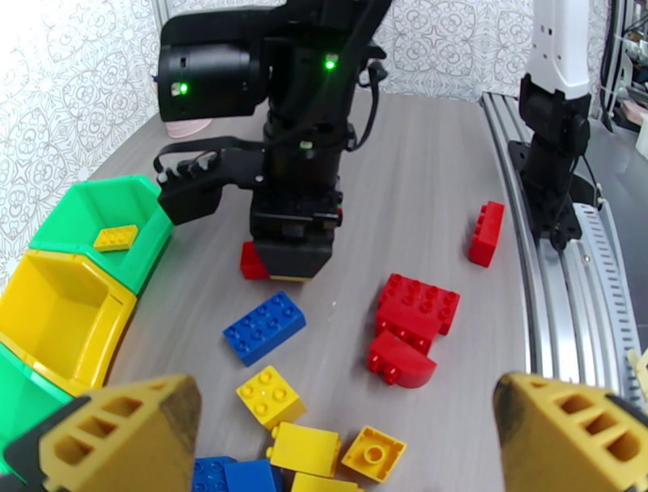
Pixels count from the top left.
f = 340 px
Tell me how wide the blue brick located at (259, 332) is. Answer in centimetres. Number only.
3.4
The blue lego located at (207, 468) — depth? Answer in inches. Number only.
6.9
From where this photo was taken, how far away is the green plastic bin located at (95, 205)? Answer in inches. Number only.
14.1
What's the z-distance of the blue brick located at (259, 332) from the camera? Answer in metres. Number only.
0.254
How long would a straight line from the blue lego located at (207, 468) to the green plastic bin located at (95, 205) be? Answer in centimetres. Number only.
35.8
